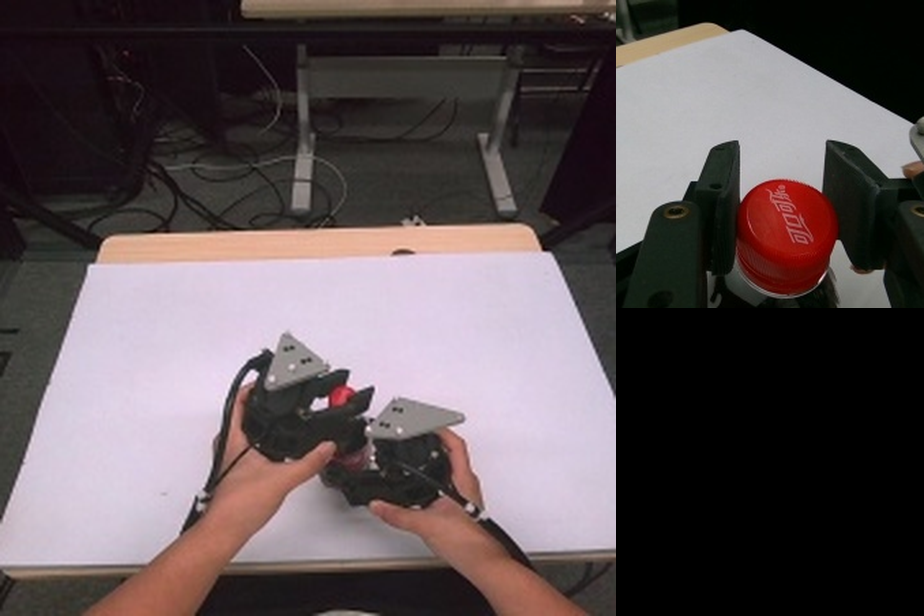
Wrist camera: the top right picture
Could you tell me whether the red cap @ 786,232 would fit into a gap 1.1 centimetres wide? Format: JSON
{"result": false}
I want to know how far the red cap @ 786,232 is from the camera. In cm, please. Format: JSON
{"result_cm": 8.2}
